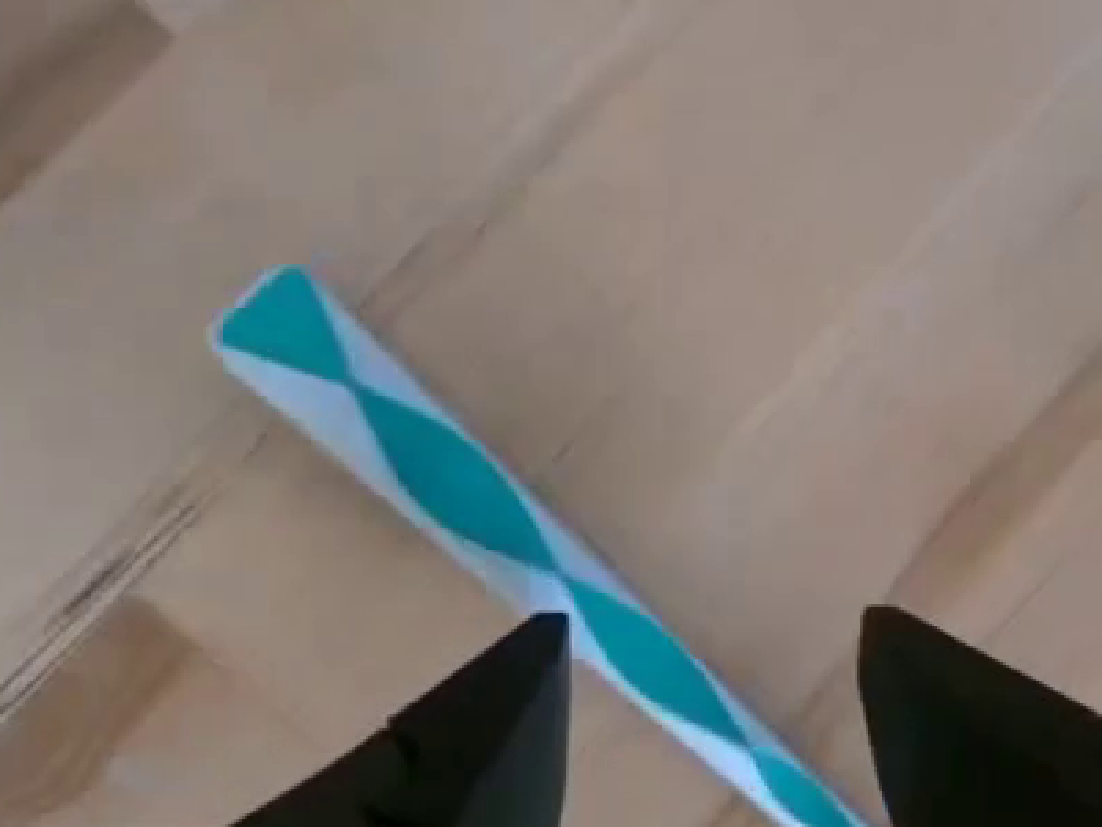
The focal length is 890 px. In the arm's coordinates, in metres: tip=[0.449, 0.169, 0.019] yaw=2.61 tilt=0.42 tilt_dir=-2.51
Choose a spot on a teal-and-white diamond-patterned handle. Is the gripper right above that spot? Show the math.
Teal-and-white diamond-patterned handle: at (540, 561)
Spot straight below the gripper: (686, 628)
Offset right in the picture ≈ -0.021 m
Offset up in the picture ≈ 0.011 m
Picture right, in the arm's axes = (cos(yaw), sin(yaw)) = (cos(2.61), sin(2.61)) = (-0.862, 0.507)
Picture up, in the arm's axes = (-sin(yaw), cos(yaw)) = (-0.507, -0.862)
Move = offset right × picture right + offset up × picture up = -0.021 × (-0.862, 0.507) + 0.011 × (-0.507, -0.862) = (0.013, -0.020) m
Target = tip + move = (0.449, 0.169) + (0.013, -0.020) = (0.462, 0.149) m
Length of the move = √(0.013² + (-0.020)²) = 0.024 m
Lined up (within 0.02 m)? 0.024 ≥ 0.02, so no
